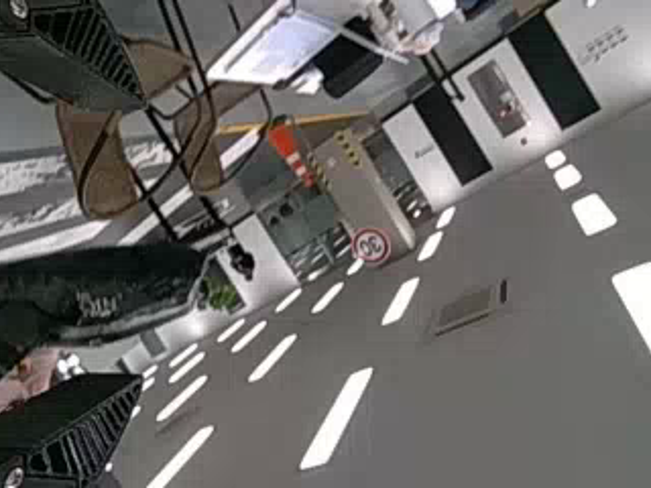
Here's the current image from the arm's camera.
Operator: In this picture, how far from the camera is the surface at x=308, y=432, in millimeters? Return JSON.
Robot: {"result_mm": 3742}
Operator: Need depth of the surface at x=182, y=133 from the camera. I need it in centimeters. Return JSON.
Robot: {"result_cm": 206.3}
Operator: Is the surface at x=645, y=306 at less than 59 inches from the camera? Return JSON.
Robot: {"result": false}
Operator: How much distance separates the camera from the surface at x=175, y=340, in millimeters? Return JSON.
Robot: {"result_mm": 10294}
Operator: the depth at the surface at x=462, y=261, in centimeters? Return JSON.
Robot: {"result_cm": 578.6}
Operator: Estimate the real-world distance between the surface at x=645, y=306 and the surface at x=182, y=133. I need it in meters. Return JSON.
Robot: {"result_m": 2.868}
